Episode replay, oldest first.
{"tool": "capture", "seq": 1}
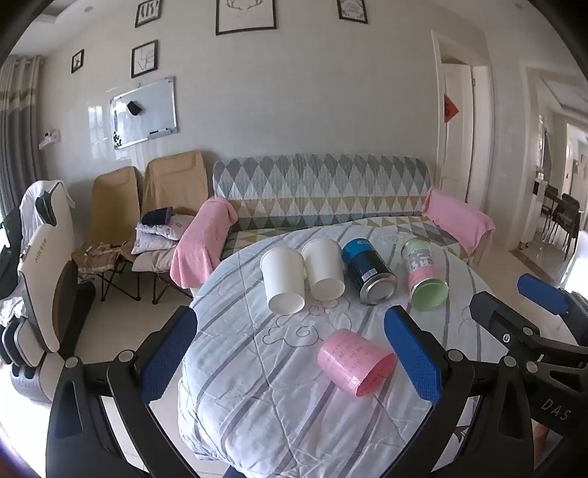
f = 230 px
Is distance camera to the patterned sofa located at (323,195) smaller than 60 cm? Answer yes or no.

No

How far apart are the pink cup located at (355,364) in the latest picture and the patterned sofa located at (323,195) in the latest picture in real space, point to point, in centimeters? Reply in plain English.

The vector from the pink cup located at (355,364) in the latest picture to the patterned sofa located at (323,195) in the latest picture has a length of 128.5 cm.

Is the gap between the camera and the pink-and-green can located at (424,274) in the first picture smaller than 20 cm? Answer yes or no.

No

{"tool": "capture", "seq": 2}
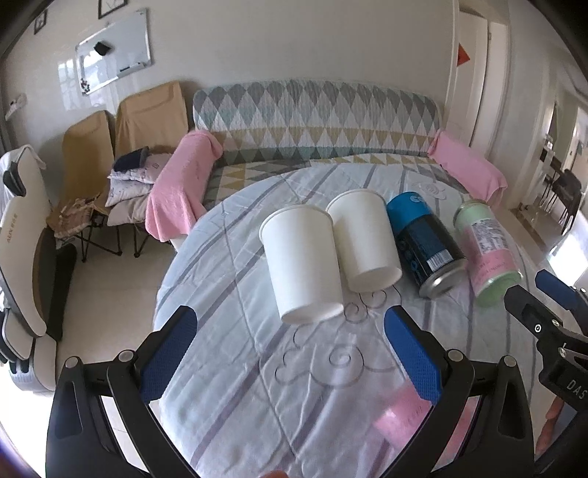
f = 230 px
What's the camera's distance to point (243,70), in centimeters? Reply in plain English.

In this image, the depth of point (243,70) is roughly 99.2 cm.

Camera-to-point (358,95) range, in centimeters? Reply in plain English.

Relative to the camera, point (358,95) sits at a depth of 105.5 cm.

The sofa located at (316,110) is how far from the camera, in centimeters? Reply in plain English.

The z-distance from the camera to the sofa located at (316,110) is 106.5 cm.

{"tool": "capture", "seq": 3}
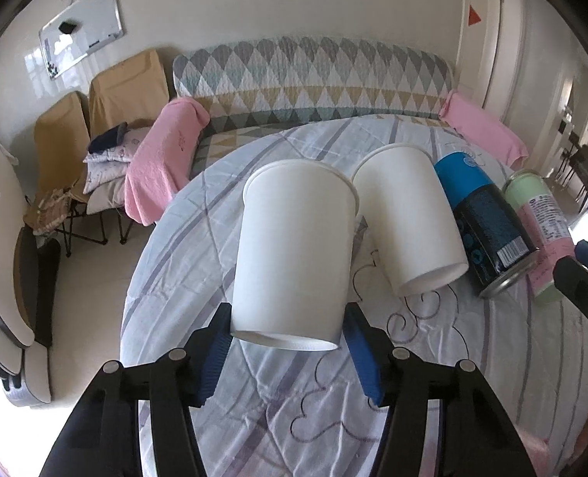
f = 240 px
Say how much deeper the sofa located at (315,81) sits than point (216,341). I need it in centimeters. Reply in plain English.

The additional distance from the camera to the sofa located at (315,81), beyond point (216,341), is 86.8 cm.

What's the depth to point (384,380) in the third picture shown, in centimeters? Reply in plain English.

Seen from the camera, point (384,380) in the third picture shown lies at a depth of 6.4 cm.

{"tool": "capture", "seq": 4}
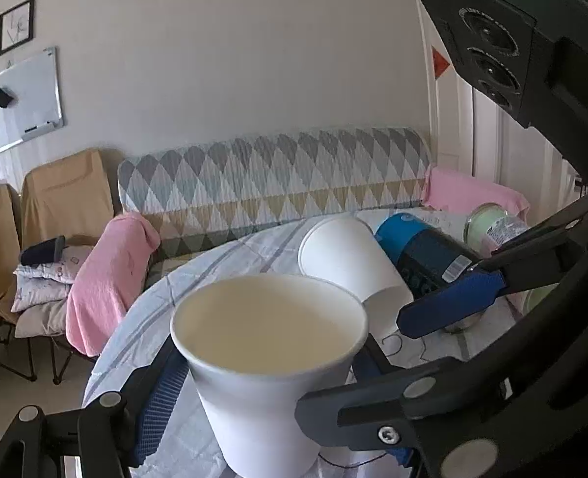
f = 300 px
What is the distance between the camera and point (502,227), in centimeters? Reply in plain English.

From where the picture was taken, point (502,227) is about 23.9 cm away.

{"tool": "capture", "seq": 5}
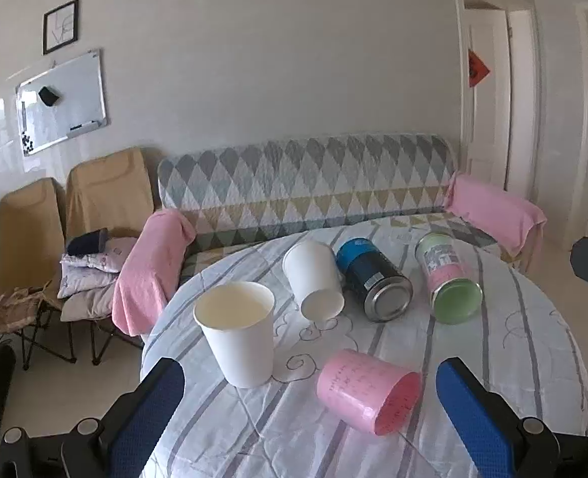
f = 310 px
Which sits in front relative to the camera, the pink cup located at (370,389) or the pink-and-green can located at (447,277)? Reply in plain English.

Of the pink cup located at (370,389) and the pink-and-green can located at (447,277), the camera is closer to the pink cup.

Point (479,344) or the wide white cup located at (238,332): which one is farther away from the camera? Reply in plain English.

Of point (479,344) and the wide white cup located at (238,332), the more remote from the camera is point (479,344).

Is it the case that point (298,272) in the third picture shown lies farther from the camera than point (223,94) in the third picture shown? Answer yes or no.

No

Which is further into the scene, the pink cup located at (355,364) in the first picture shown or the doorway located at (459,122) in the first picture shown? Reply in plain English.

Ranking the pink cup located at (355,364) in the first picture shown and the doorway located at (459,122) in the first picture shown by depth, the farther comes out as the doorway.

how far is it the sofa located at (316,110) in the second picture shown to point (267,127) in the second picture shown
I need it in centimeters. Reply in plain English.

Measured point to point, the sofa located at (316,110) in the second picture shown and point (267,127) in the second picture shown are 27.8 cm apart.

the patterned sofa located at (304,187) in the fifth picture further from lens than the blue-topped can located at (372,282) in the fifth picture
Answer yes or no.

Yes

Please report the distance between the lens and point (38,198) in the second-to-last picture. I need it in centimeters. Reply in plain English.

The depth at point (38,198) in the second-to-last picture is 102.7 cm.

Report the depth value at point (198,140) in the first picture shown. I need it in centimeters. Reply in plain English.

From the lens, point (198,140) in the first picture shown is about 135.1 cm away.

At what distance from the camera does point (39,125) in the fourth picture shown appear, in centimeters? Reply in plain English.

The camera's distance to point (39,125) in the fourth picture shown comes out to 98.2 cm.

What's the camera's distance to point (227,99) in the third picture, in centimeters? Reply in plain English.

Relative to the camera, point (227,99) in the third picture sits at a depth of 93.5 cm.

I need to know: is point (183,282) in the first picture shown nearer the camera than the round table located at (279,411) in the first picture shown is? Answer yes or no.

No

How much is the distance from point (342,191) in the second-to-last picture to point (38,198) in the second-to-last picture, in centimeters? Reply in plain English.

The estimated distance from point (38,198) in the second-to-last picture to point (342,191) in the second-to-last picture is 145.2 cm.

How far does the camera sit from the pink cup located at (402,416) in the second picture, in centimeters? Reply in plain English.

The picture puts the pink cup located at (402,416) in the second picture at a depth of 9.5 cm.

